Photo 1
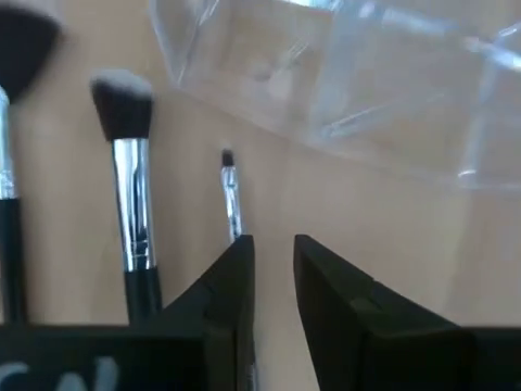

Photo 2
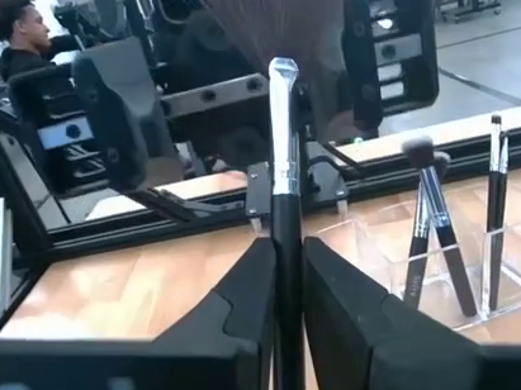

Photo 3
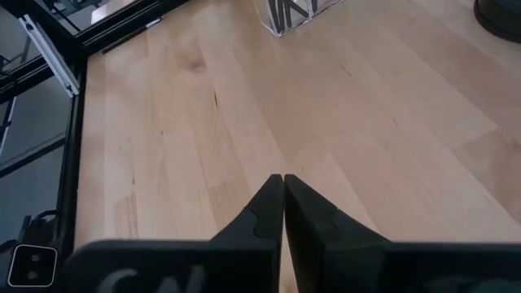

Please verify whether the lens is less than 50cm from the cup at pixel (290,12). yes
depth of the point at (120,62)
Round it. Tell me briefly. About 49cm from the camera.
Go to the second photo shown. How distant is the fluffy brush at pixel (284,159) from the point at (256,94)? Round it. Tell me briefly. ~9cm
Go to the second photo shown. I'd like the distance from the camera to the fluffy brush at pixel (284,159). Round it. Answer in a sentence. The depth is 11cm.
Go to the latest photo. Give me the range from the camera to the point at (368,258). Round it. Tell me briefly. Somewhere near 4cm.
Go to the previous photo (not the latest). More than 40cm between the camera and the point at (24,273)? yes
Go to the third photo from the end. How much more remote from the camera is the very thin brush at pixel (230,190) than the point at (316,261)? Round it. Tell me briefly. Around 5cm deeper.
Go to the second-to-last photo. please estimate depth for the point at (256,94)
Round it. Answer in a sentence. The camera is 19cm from the point at (256,94).
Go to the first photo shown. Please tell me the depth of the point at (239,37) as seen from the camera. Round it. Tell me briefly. Approximately 14cm.
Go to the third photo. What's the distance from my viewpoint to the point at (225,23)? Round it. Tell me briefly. Close to 45cm.
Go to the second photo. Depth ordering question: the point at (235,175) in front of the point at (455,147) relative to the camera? no
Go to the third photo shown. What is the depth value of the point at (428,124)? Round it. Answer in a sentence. The point at (428,124) sits about 25cm away.
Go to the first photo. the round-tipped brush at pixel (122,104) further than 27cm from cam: no
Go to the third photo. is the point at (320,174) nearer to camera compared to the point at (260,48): yes
